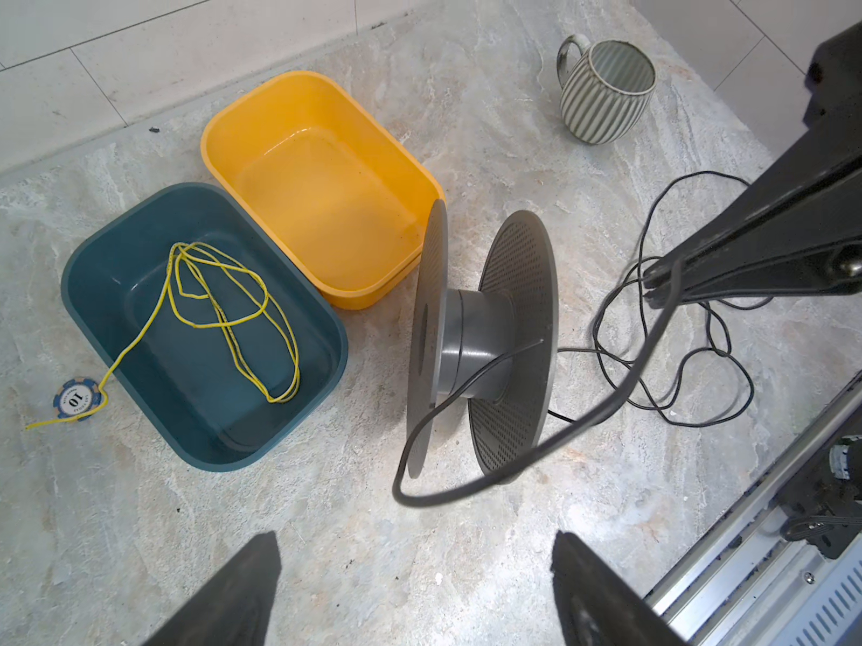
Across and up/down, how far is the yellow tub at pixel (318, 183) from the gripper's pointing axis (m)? The gripper should go 0.109 metres to the left and 0.054 metres up.
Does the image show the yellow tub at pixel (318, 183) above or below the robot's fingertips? In the image, the yellow tub at pixel (318, 183) is above the robot's fingertips.
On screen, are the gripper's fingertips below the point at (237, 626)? No.
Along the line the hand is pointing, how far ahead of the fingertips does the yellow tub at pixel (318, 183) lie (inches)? The yellow tub at pixel (318, 183): 15.9 inches.
